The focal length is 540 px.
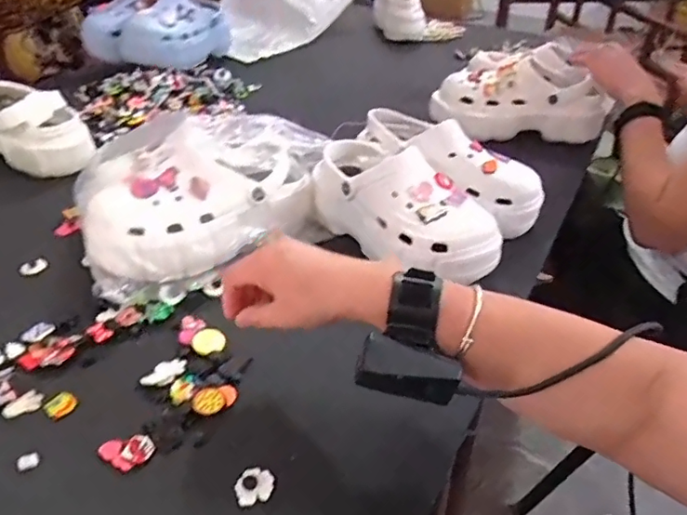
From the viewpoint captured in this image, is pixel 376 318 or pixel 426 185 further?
pixel 426 185

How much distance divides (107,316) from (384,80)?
91.2 centimetres

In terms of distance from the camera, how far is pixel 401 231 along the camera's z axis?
1.891 ft

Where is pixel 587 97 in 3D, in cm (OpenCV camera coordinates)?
(38.4, -25.2, 83.6)

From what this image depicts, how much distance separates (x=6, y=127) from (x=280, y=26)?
746 millimetres

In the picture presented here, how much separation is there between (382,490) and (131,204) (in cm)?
37.3

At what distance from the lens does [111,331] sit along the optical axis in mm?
544

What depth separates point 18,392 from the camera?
493 millimetres

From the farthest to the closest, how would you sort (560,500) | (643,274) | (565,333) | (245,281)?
1. (560,500)
2. (643,274)
3. (245,281)
4. (565,333)

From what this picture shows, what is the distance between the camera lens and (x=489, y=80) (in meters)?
0.850

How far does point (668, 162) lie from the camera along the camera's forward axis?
748 mm

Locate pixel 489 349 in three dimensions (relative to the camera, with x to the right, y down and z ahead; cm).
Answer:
(10.5, 6.6, 38.5)

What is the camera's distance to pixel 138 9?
1.027 meters

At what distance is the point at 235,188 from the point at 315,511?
0.336m

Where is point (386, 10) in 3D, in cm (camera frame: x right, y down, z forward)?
(10.0, -56.8, 125.0)

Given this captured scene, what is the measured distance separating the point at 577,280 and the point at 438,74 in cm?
54.7

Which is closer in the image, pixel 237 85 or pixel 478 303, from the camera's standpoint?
pixel 478 303

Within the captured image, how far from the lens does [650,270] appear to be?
0.869 meters

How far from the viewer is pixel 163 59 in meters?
0.994

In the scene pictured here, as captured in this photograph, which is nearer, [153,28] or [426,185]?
[426,185]

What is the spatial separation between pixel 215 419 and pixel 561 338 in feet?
0.934

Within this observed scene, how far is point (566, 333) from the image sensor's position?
386mm

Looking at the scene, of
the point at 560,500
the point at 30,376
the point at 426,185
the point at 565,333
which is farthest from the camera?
the point at 560,500
